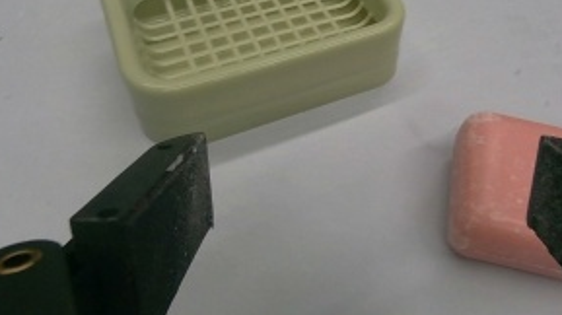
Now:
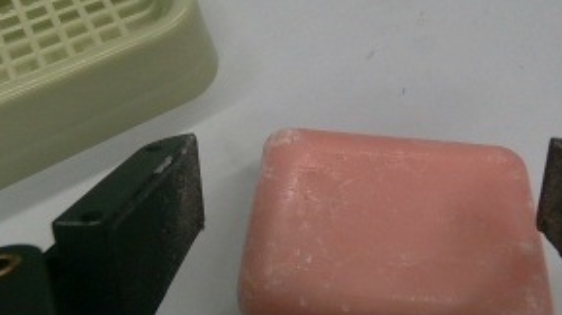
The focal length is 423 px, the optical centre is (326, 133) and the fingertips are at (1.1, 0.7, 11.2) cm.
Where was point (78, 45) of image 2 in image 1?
[303, 33]
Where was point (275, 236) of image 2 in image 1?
[491, 182]
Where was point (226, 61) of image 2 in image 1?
[402, 61]
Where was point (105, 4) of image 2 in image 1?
[318, 5]
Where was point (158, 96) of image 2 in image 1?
[360, 79]
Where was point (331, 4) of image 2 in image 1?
[483, 29]
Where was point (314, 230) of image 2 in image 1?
[520, 183]
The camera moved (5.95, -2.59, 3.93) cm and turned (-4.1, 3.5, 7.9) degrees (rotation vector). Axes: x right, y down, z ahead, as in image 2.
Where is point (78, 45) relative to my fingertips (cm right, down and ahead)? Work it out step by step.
In image 1: (303, 33)
Lens distortion: small
Corrected for the turn = (303, 33) rotated by (4.1, -3.5, -7.9) degrees = (260, 6)
Shift in x = 260 - 78 = 182 px
Pixels from centre = 260 - 326 = -66 px
Depth = (focal length * move right - pixels from centre * move ahead) / shift = (423 * 5.95 - (-66) * 3.93) / 182 = (2516.85 - (-259.38)) / 182 = 2776.23 / 182 = 15.3 cm
Right of the camera = (x - centre x) * depth / focal length = (78 - 326) * 15.3 / 423 = -9.0 cm
Down from the camera = (y - centre y) * depth / focal length = (45 - 133) * 15.3 / 423 = -3.2 cm
From the fingertips = (right, down, depth) - fingertips = (-9.0, -3.2, 15.3) - (1.1, 0.7, 11.2) = (-10.1, -3.9, 4.1) cm
Between the fingers? no
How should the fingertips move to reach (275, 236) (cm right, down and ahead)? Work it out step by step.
In image 1: (491, 182)
Lens distortion: small
Corrected for the turn = (491, 182) rotated by (4.1, -3.5, -7.9) degrees = (464, 130)
Shift in x = 464 - 275 = 189 px
Pixels from centre = 464 - 326 = 138 px
Depth = (focal length * move right - pixels from centre * move ahead) / shift = (423 * 5.95 - 138 * 3.93) / 189 = (2516.85 - 542.34) / 189 = 1974.51 / 189 = 10.4 cm
Right of the camera = (x - centre x) * depth / focal length = (275 - 326) * 10.4 / 423 = -1.3 cm
Down from the camera = (y - centre y) * depth / focal length = (236 - 133) * 10.4 / 423 = 2.5 cm
From the fingertips = (right, down, depth) - fingertips = (-1.3, 2.5, 10.4) - (1.1, 0.7, 11.2) = (-2.4, 1.8, -0.8) cm
Between the fingers? maybe
